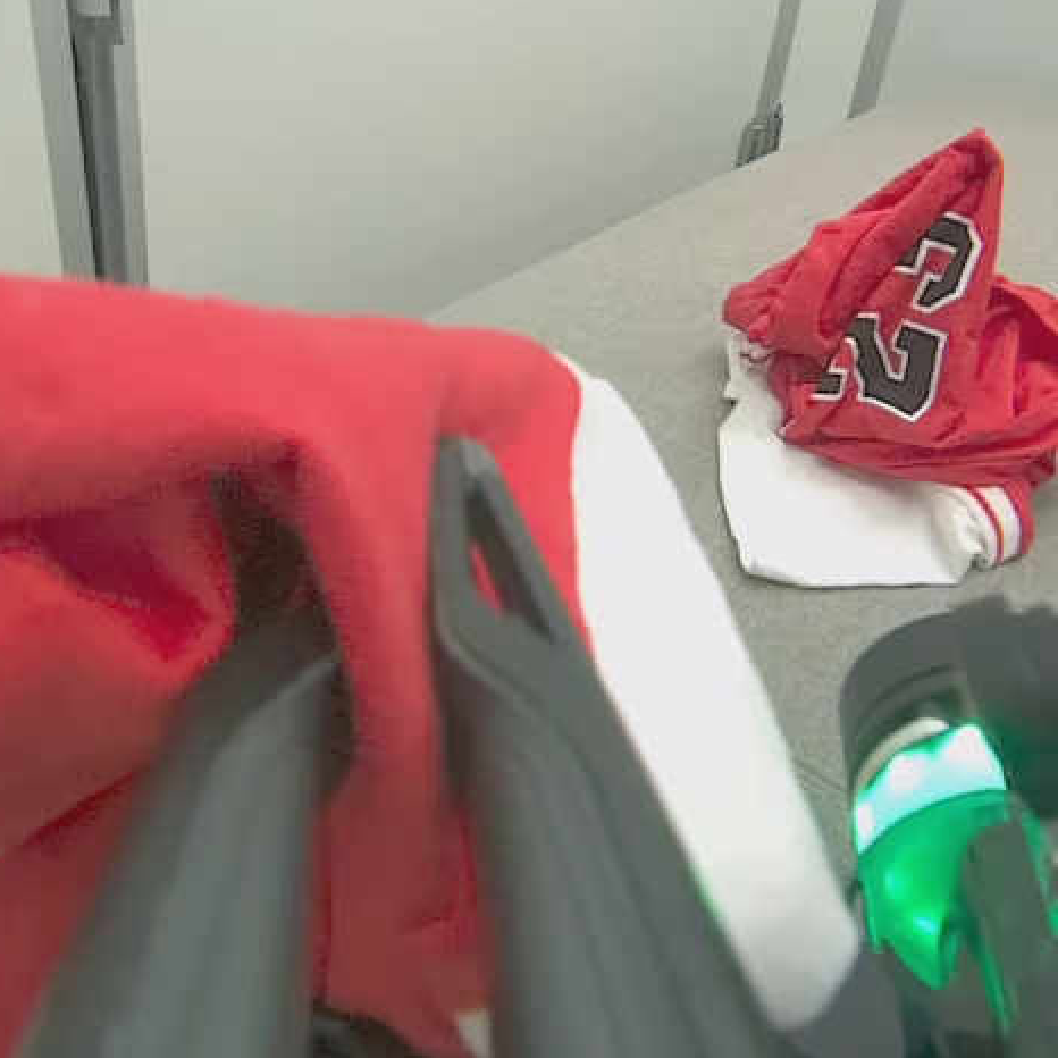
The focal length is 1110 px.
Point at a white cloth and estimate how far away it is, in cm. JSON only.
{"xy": [841, 525], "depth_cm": 47.7}
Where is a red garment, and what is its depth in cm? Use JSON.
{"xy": [922, 373], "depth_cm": 46.9}
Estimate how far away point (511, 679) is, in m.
0.075
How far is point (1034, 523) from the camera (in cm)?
46.4
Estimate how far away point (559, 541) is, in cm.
11.4
